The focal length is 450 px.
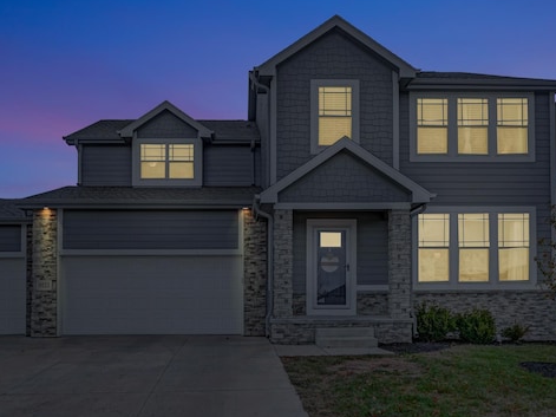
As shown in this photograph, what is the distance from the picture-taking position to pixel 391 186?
11.1m

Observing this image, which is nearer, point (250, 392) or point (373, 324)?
point (250, 392)

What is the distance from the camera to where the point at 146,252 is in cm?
1204

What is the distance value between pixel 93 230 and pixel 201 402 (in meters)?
7.23

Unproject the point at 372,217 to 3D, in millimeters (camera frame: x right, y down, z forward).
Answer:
(2436, 245, 11979)

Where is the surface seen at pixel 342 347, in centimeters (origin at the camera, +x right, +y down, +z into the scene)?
(147, 320, 1048)

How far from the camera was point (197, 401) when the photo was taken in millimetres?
6307

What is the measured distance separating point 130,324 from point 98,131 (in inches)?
244

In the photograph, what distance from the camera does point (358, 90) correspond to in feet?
39.9

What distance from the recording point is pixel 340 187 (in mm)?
10945

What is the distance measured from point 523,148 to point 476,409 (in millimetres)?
9119

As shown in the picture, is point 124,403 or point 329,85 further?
point 329,85

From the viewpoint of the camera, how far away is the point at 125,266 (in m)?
12.1

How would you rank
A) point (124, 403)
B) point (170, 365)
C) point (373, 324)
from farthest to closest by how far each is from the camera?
point (373, 324) → point (170, 365) → point (124, 403)

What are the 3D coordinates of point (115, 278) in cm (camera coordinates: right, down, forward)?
(-446, 190, 1199)

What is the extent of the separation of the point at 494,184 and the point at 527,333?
4.03 meters

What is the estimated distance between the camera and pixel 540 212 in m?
12.8

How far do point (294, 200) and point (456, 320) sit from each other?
5.16 meters

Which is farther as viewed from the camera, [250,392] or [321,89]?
[321,89]

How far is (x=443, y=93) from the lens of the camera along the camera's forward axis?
12.8 metres

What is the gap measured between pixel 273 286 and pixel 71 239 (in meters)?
5.64

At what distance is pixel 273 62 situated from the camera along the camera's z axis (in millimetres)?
11739

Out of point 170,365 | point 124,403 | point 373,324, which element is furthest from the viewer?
point 373,324
